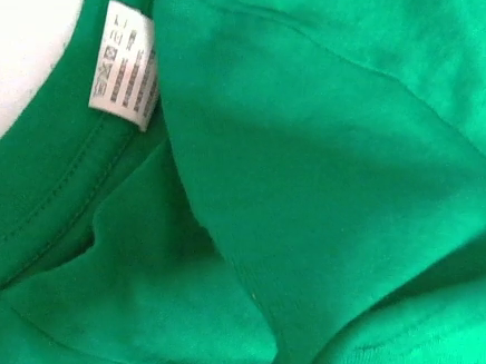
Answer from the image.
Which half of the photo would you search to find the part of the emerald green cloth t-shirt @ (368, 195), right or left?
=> Right
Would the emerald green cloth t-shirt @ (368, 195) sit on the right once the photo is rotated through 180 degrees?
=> No
